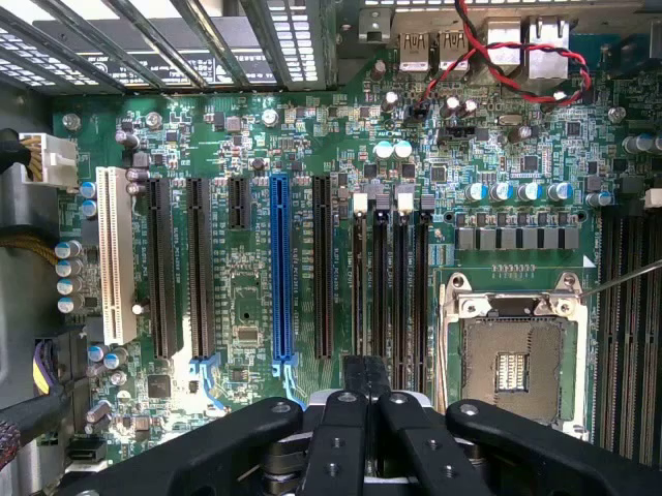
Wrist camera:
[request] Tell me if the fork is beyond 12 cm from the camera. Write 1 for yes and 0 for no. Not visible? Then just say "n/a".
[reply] n/a
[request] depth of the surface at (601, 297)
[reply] 20.4 cm.
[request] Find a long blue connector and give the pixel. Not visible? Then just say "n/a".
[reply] (278, 269)
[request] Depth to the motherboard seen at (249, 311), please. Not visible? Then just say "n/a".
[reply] 20.7 cm.
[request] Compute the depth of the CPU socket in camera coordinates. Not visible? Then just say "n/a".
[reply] 20.6 cm.
